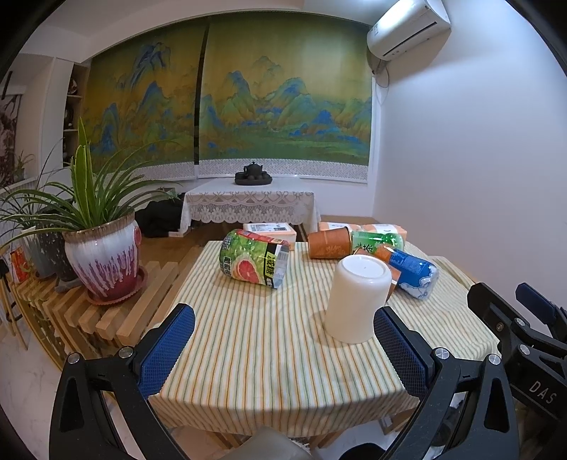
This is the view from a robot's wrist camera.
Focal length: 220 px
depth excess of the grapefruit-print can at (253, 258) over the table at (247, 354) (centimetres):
9.8
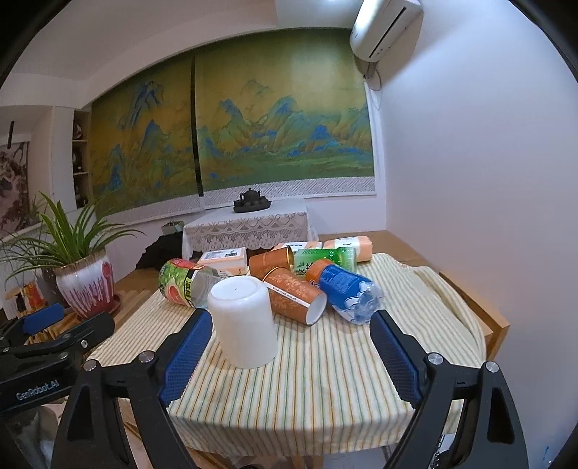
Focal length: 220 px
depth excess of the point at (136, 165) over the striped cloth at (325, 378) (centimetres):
147.8
